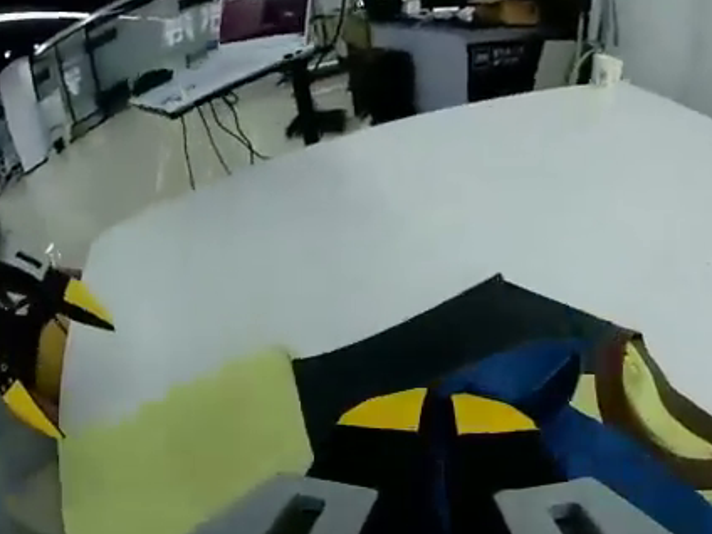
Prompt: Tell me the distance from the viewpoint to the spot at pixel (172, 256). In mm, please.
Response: 373 mm.

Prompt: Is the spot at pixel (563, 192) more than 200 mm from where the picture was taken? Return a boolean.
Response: True

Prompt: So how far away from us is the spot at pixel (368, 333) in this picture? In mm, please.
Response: 258 mm.

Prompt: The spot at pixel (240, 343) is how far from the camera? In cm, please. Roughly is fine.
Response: 27 cm.

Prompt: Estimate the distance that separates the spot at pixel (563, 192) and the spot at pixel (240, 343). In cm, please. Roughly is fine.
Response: 36 cm.

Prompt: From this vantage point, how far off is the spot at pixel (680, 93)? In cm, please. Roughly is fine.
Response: 129 cm.

